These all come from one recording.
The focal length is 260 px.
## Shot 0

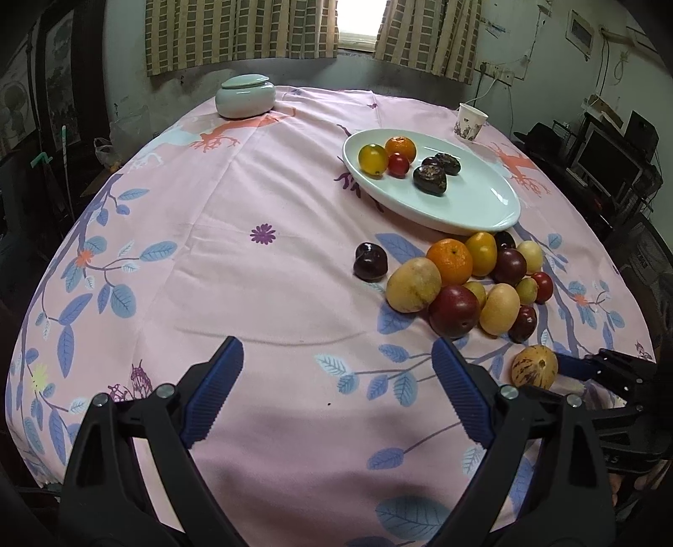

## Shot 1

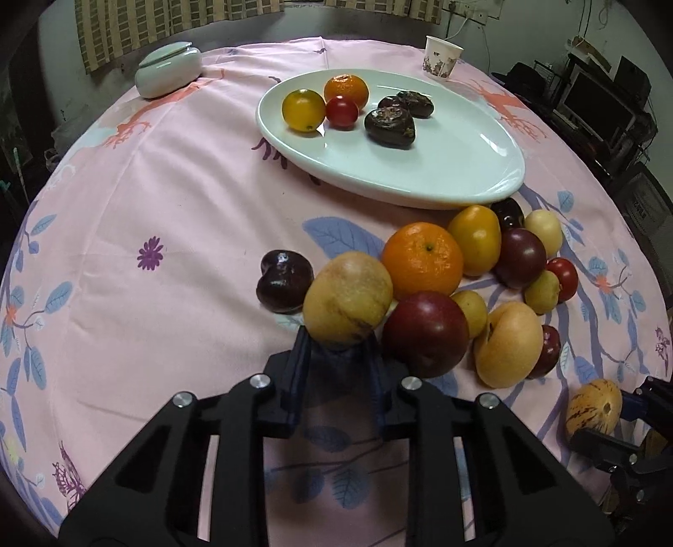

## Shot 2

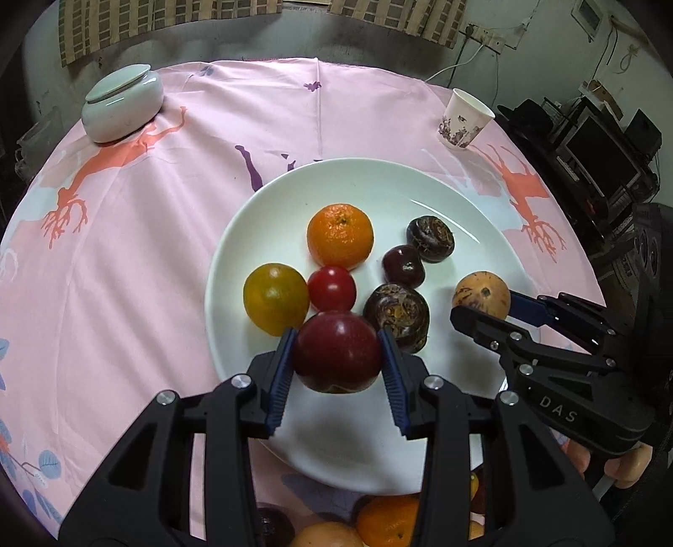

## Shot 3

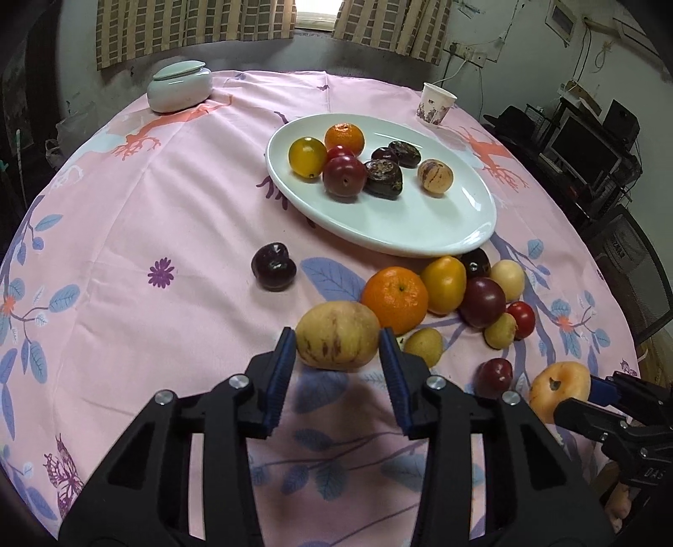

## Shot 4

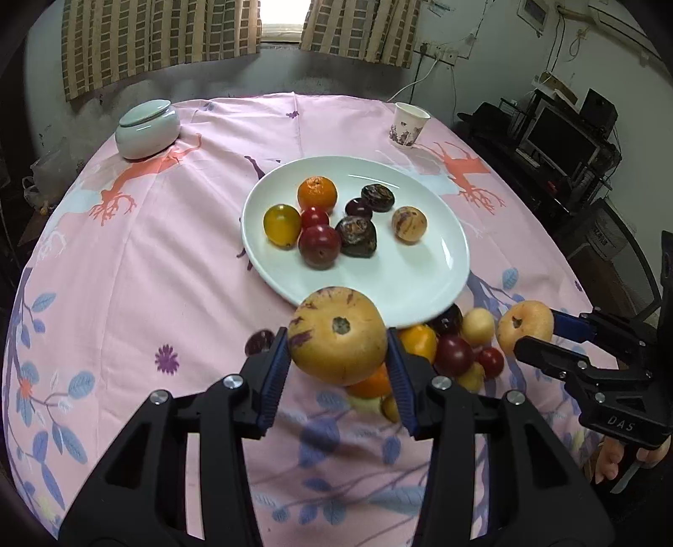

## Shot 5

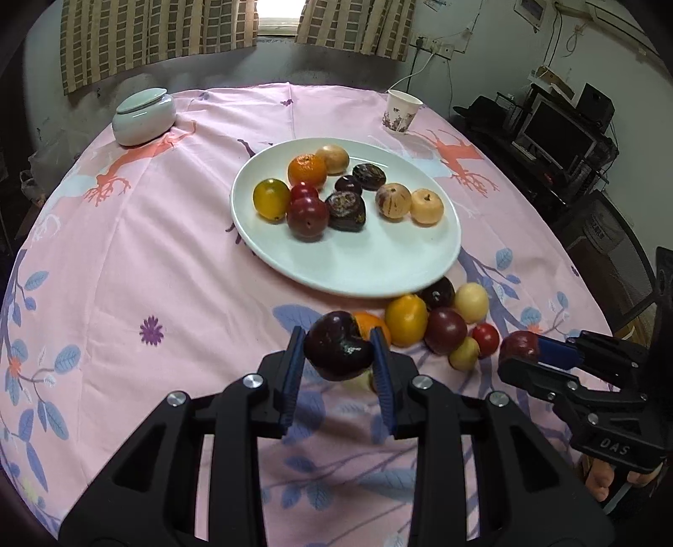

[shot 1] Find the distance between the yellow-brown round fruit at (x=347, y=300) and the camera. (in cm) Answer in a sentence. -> Relative to the camera, the yellow-brown round fruit at (x=347, y=300) sits at a depth of 9.3 cm.
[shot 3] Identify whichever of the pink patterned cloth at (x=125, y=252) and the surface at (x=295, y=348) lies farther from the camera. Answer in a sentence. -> Between the pink patterned cloth at (x=125, y=252) and the surface at (x=295, y=348), the one lying at greater depth is the pink patterned cloth at (x=125, y=252).
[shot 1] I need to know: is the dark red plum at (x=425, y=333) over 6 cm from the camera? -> Yes.
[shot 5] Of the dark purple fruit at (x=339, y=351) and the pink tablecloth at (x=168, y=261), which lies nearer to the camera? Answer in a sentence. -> Comparing how far the dark purple fruit at (x=339, y=351) and the pink tablecloth at (x=168, y=261) are from the camera, the nearer is the dark purple fruit.
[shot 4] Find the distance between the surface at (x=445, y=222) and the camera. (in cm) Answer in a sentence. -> The surface at (x=445, y=222) lies at roughly 30.8 cm from the camera.
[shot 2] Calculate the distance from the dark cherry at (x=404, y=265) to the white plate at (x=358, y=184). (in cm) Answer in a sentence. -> The distance separating the dark cherry at (x=404, y=265) and the white plate at (x=358, y=184) is roughly 8.8 cm.
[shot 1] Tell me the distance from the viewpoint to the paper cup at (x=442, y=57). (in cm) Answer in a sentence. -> From the look of it, the paper cup at (x=442, y=57) is 31.7 cm from the camera.
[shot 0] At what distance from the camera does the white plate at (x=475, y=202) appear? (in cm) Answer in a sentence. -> Along the camera's viewing axis, the white plate at (x=475, y=202) is 31.3 cm out.
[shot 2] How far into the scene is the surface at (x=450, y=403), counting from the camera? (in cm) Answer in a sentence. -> The scene depth at the surface at (x=450, y=403) is 6.5 cm.
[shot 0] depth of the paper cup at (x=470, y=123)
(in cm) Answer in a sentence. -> Looking through the camera, the paper cup at (x=470, y=123) is about 45.3 cm away.
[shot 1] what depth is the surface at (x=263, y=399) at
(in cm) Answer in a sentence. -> The z-distance from the camera to the surface at (x=263, y=399) is 7.3 cm.
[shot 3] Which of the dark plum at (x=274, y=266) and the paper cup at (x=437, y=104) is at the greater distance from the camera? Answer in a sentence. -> Comparing how far the dark plum at (x=274, y=266) and the paper cup at (x=437, y=104) are from the camera, the farther is the paper cup.
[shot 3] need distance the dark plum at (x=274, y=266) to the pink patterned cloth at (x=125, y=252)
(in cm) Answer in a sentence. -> The straight-line distance between the dark plum at (x=274, y=266) and the pink patterned cloth at (x=125, y=252) is 14.0 cm.
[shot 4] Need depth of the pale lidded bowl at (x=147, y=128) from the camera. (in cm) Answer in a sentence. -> The estimated depth of the pale lidded bowl at (x=147, y=128) from the camera is 31.1 cm.
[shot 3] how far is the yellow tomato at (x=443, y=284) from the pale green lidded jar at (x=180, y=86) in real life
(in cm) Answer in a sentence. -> As the crow flies, the pale green lidded jar at (x=180, y=86) to the yellow tomato at (x=443, y=284) is 51.0 cm.
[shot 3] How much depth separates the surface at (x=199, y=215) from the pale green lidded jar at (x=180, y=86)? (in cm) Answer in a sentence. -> The pale green lidded jar at (x=180, y=86) is more remote from the camera than the surface at (x=199, y=215) by 10.7 cm.
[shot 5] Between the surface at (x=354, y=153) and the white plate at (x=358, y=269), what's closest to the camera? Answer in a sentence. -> The surface at (x=354, y=153) and the white plate at (x=358, y=269) differ in depth, and the closer of them is the white plate at (x=358, y=269).
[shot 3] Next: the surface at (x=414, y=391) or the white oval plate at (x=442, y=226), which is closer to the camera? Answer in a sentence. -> For the surface at (x=414, y=391) versus the white oval plate at (x=442, y=226), closer to the camera is the surface at (x=414, y=391).
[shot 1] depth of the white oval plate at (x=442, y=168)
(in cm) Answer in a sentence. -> The z-distance from the camera to the white oval plate at (x=442, y=168) is 19.9 cm.
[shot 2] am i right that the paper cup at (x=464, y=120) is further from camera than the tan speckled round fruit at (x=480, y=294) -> Yes.
